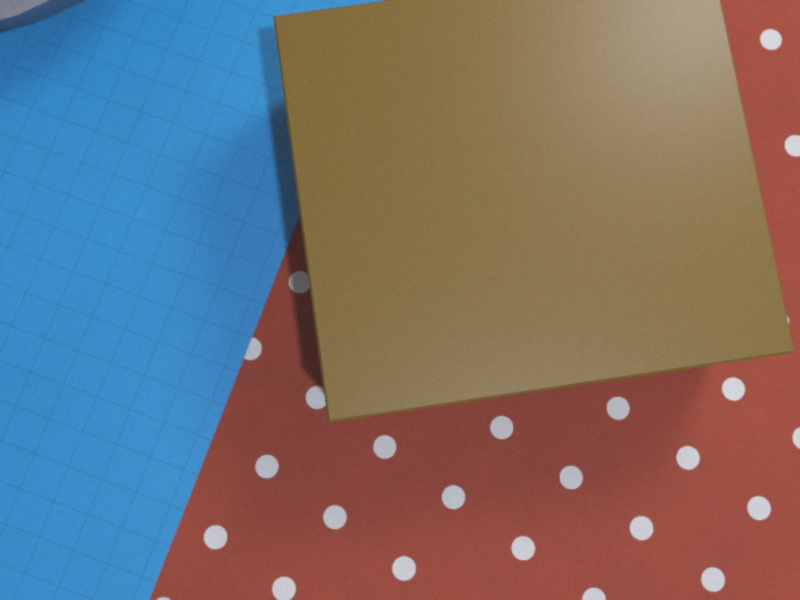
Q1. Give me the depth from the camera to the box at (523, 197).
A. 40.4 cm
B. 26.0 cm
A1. B.

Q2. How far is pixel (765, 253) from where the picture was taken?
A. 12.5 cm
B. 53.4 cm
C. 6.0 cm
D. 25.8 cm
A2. D.

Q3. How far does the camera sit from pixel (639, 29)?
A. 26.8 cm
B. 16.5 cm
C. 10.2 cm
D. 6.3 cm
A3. A.

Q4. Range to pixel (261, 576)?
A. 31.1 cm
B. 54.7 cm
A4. A.

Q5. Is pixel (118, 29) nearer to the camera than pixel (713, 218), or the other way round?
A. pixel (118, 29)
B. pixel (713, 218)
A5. B.

